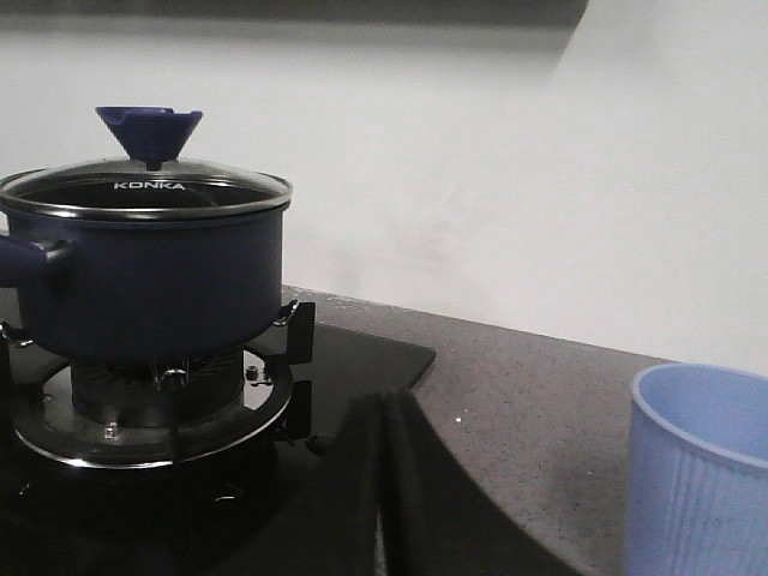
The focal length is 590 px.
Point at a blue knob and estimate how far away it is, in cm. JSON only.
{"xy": [153, 135], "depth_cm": 34.5}
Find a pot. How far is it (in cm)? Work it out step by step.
Pixel: (142, 258)
Endpoints: (145, 108), (145, 363)
Size in pixels = 363 - 108 = 255 px
Real size: about 14.4 cm
Distance = focal length * real size / size in pixels = 590 * 14.4 / 255 = 33.3 cm
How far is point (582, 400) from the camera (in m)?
0.461
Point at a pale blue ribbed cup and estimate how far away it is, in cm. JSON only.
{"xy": [697, 503], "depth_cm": 21.7}
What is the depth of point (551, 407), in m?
0.449
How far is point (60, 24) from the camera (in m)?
0.654
